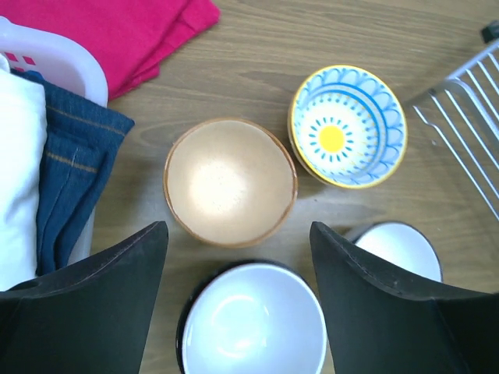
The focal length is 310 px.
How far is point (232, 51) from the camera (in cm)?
34.1
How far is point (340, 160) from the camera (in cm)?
33.0
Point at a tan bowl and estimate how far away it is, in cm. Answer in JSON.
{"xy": [230, 181], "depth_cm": 31.2}
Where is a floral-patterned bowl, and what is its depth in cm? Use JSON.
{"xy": [347, 127], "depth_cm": 33.9}
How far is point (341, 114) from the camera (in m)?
0.34
